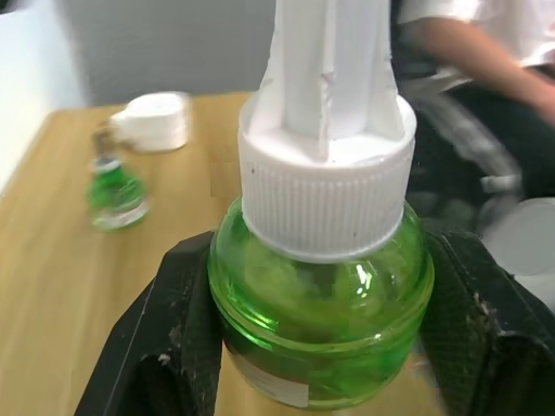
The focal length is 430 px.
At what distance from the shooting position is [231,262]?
73 millimetres

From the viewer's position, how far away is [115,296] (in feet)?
0.954

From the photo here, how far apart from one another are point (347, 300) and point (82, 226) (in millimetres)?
337

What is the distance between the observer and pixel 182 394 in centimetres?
6.2

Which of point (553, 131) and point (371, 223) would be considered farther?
point (553, 131)

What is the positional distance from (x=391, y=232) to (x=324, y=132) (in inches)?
0.80

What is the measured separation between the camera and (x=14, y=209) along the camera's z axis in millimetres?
381

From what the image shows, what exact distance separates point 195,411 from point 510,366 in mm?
47

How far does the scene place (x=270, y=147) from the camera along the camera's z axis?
0.061 metres

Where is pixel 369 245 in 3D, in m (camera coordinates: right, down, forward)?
(0.014, 0.006, 0.066)

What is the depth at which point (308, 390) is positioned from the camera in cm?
7.6

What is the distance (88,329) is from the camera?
0.268 m

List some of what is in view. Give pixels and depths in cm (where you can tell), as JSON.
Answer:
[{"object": "bottle", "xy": [320, 313]}, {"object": "white shirt", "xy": [507, 30], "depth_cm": 86.1}]

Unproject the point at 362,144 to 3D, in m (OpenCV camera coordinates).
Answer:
(0.012, -0.009, 0.061)

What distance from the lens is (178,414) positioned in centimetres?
6.4

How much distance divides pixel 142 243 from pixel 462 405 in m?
0.299

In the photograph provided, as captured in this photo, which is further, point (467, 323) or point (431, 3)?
point (431, 3)
